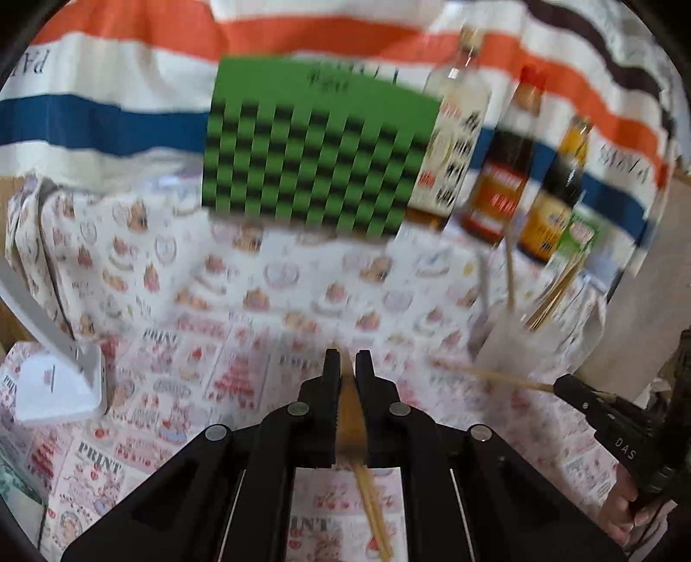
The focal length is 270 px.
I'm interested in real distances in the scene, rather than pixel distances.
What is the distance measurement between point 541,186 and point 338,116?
0.994 ft

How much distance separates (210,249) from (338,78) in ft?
0.620

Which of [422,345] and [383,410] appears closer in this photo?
[383,410]

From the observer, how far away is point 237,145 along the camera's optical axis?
6.56 inches

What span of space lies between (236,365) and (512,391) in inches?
13.76

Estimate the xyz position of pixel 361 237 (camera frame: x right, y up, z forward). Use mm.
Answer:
(17, 48, 246)

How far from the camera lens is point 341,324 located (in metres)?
0.308

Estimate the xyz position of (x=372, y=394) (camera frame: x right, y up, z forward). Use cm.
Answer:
(1.0, -3.8, 9.0)

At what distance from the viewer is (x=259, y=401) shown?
217 millimetres

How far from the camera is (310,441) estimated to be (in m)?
0.071

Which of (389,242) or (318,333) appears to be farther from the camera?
(318,333)

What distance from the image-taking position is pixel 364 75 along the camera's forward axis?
14.4cm

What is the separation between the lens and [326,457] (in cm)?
6.7

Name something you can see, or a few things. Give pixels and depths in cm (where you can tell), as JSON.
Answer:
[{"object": "green checkered box", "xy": [315, 147], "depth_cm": 17.6}, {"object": "cup", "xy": [514, 346], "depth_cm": 25.6}, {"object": "printed tablecloth", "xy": [259, 303], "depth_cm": 27.6}, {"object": "striped cloth", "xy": [108, 117]}]

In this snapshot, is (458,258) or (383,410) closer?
(383,410)

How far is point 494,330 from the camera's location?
0.297m

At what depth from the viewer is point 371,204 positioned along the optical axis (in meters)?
0.208

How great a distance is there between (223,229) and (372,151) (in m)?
0.149
